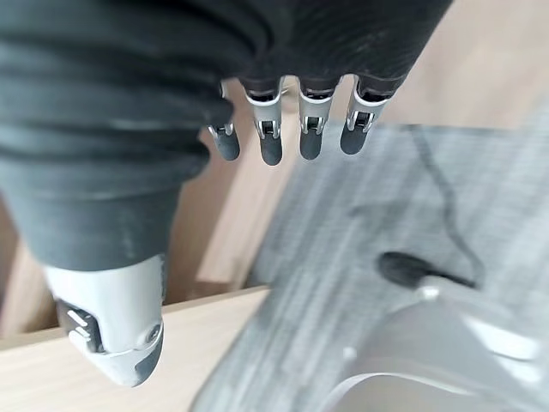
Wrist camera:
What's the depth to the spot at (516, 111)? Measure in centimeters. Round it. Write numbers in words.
forty-one centimetres
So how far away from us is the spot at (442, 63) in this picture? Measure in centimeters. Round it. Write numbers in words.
thirty-five centimetres
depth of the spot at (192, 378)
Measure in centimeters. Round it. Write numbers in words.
seventy-two centimetres
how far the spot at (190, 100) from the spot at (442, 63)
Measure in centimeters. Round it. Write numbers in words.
forty-two centimetres
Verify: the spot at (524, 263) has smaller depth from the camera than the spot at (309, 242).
yes
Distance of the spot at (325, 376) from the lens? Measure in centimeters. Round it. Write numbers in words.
sixty-four centimetres
